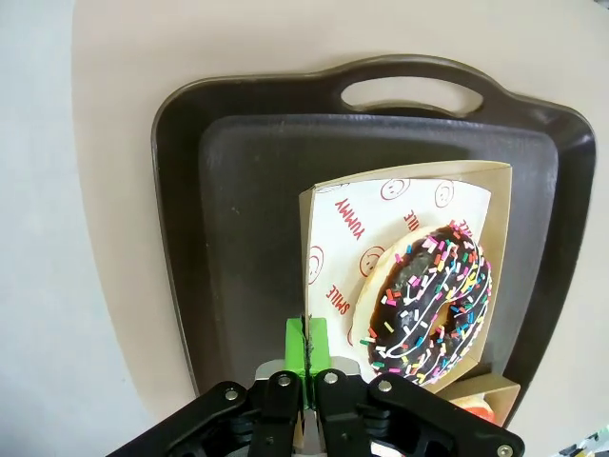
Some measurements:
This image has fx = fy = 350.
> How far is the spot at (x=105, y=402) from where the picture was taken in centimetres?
139.4
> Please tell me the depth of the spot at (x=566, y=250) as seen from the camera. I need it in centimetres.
20.8
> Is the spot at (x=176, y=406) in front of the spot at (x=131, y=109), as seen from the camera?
No.
